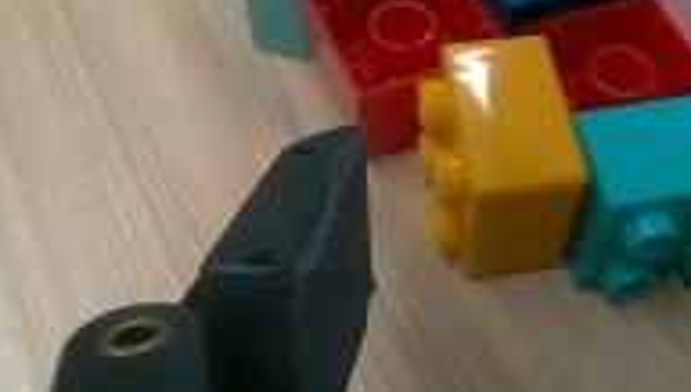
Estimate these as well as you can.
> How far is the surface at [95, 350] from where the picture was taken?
Roughly 2.7 inches.
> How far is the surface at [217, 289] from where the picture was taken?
Roughly 2.9 inches.
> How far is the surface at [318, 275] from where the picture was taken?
Roughly 3.0 inches.
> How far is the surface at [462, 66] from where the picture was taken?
Roughly 5.3 inches.
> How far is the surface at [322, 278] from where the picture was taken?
Roughly 3.0 inches.
